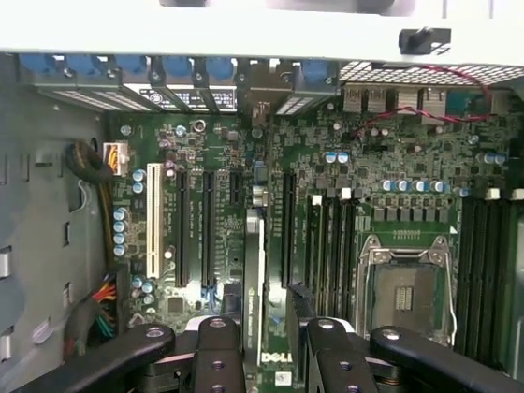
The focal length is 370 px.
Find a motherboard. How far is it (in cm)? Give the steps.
Pixel: (335, 201)
Endpoints: (117, 260), (474, 234)
Size in pixels = √((474 - 117)² + (260 - 234)²) = 358 px
Real size ≈ 28.2 cm
Distance from the camera = focal length × real size / size in pixels = 370 × 28.2 / 358 = 29.1 cm
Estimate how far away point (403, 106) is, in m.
0.26
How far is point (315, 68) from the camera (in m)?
0.16
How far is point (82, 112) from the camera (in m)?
0.24
